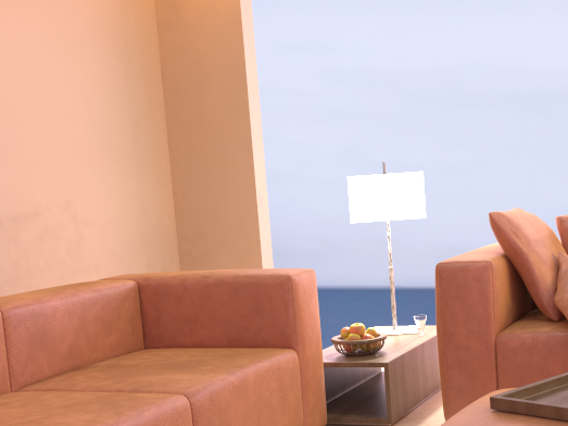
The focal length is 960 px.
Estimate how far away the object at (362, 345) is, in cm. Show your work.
Endpoints: (331, 338), (387, 338)
Physical span ≈ 23.5 cm
Span in the image = 387 − 331 = 56 px
Depth = focal length × physical span ÷ span in the image = 960 × 23.5 ÷ 56 = 402.9 cm
